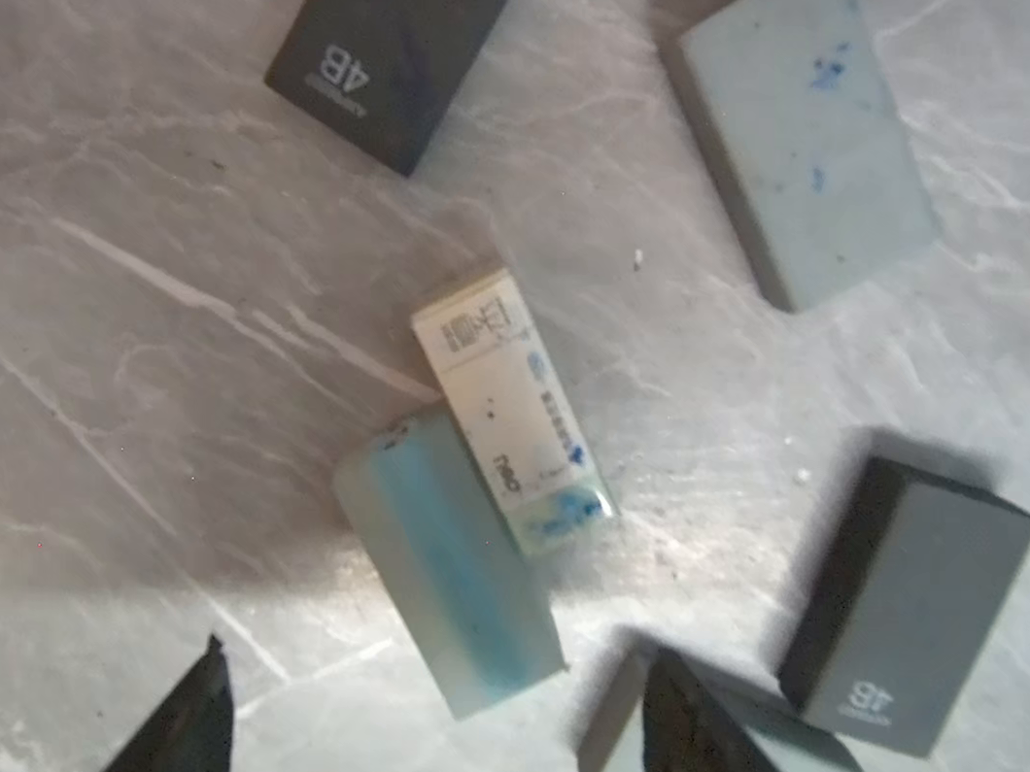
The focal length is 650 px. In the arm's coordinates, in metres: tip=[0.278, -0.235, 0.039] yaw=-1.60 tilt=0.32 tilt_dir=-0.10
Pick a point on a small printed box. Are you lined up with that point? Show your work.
Small printed box: pixel (479, 334)
Where the gripper would land: (442, 638)
Error right in the picture ~ 0.006 m
Error up in the picture ~ 0.047 m
Picture right, in the arm's axes = (cos(yaw), sin(yaw)) = (cos(-1.60), sin(-1.60)) = (-0.029, -1.000)
Picture up, in the arm's axes = (-sin(yaw), cos(yaw)) = (1.000, -0.029)
Move = error right * picture right + error up * picture up = 0.006 * (-0.029, -1.000) + 0.047 * (1.000, -0.029) = (0.047, -0.007) m
New position = tip + move = (0.278, -0.235) + (0.047, -0.007) = (0.325, -0.242) m
Length of the move = sqrt(0.047**2 + (-0.007)**2) = 0.048 m
Lined up (within 0.02 m)? 0.048 >= 0.02, so no
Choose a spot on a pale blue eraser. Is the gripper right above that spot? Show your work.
Pale blue eraser: pixel (466, 592)
Where the gripper would land: (442, 638)
Error right in the picture ~ 0.004 m
Error up in the picture ~ 0.007 m
Picture right, in the arm's axes = (cos(yaw), sin(yaw)) = (cos(-1.60), sin(-1.60)) = (-0.029, -1.000)
Picture up, in the arm's axes = (-sin(yaw), cos(yaw)) = (1.000, -0.029)
Move = error right * picture right + error up * picture up = 0.004 * (-0.029, -1.000) + 0.007 * (1.000, -0.029) = (0.007, -0.004) m
New position = tip + move = (0.278, -0.235) + (0.007, -0.004) = (0.285, -0.239) m
Length of the move = sqrt(0.007**2 + (-0.004)**2) = 0.008 m
Lined up (within 0.02 m)? 0.008 < 0.02, so yes
